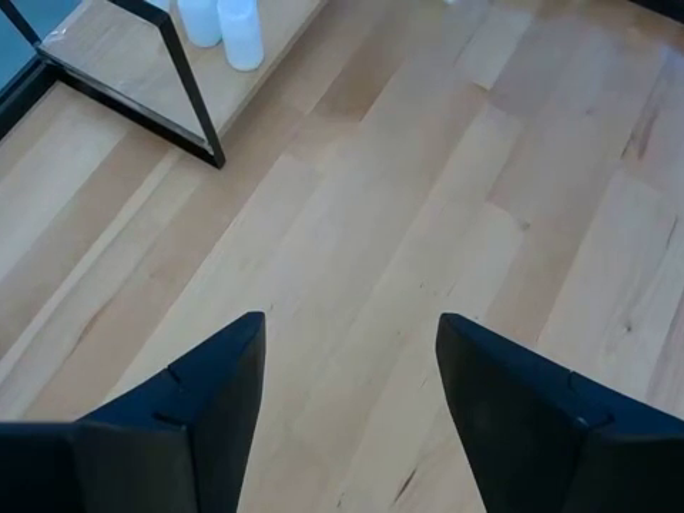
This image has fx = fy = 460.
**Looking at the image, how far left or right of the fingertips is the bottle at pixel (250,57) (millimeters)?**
63 millimeters to the left

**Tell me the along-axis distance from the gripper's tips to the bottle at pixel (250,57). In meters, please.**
0.345 meters

